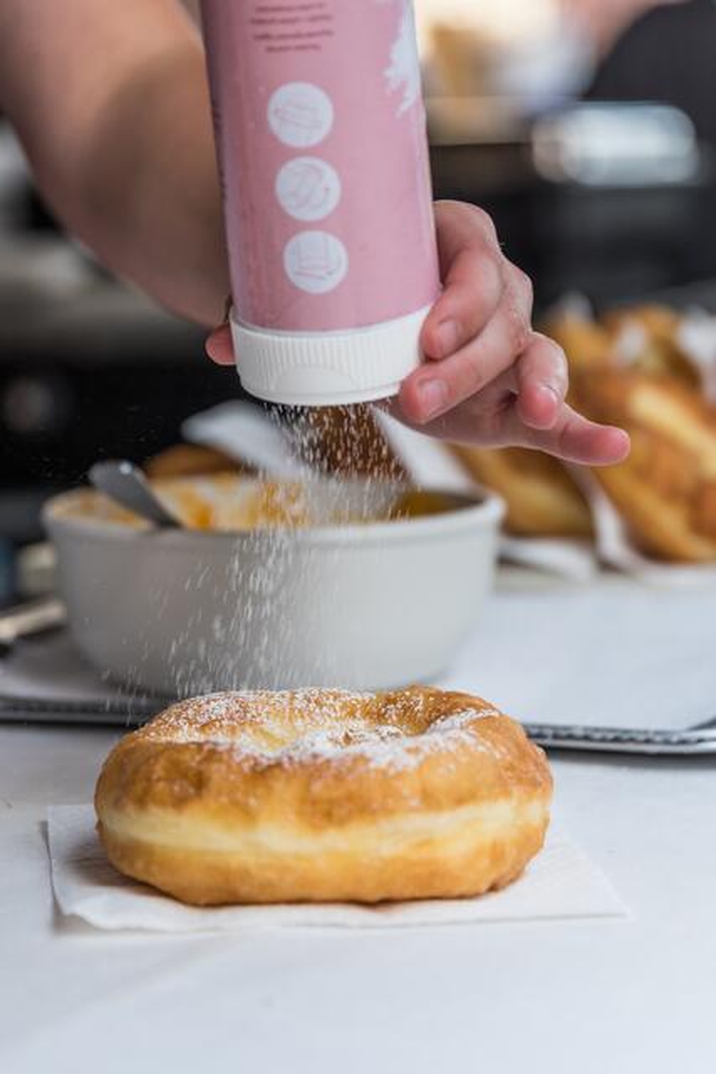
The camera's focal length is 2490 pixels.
Which is physically bigger? the white shaker cap at (329, 361) or the doughnut at (324, 799)
[1] the doughnut
[2] the white shaker cap
1

How big is the white bowl at (277, 599) along its longest side?
[1] 51 mm
[2] 134 mm
[3] 83 mm
2

Could you estimate how far the spoon at (131, 492) is from the camera?
[1] 458 mm
[2] 806 mm
2

